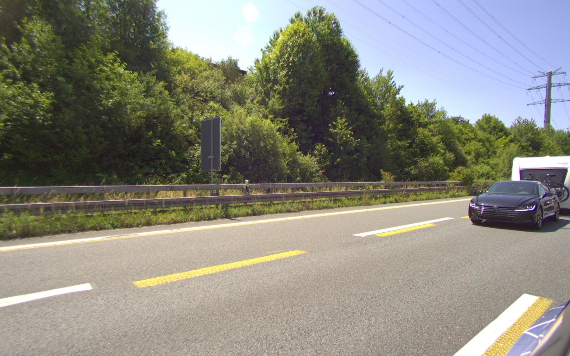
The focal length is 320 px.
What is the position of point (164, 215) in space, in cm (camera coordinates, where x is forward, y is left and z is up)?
(1001, 382, -115)

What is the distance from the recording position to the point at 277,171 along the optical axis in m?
18.3

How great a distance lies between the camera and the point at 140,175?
13.9 m

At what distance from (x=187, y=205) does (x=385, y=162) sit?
18891 millimetres

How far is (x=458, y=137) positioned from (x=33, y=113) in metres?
44.3

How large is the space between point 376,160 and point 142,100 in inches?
810

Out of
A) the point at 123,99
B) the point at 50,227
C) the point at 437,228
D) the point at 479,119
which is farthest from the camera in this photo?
the point at 479,119

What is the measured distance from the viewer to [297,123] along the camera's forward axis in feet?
81.9

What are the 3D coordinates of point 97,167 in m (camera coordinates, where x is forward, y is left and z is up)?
(13.13, 7.88, 0.42)

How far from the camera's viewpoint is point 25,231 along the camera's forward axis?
7740 millimetres

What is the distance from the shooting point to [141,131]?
1455cm

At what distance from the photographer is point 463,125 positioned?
50978 millimetres

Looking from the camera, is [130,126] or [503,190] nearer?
[503,190]

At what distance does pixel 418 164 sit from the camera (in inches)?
1166

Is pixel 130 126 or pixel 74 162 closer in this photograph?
pixel 74 162

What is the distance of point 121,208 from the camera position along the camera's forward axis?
376 inches

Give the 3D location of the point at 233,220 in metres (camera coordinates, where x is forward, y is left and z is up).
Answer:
(10.81, 1.75, -1.40)

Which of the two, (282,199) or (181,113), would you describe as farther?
(181,113)

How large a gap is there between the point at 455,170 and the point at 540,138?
55.3m

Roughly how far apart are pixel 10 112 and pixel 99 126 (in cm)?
369

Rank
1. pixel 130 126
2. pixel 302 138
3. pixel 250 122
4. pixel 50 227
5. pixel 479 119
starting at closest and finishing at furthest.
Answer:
pixel 50 227 < pixel 130 126 < pixel 250 122 < pixel 302 138 < pixel 479 119

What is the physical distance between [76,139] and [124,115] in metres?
2.09

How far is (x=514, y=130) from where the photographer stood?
59737 millimetres
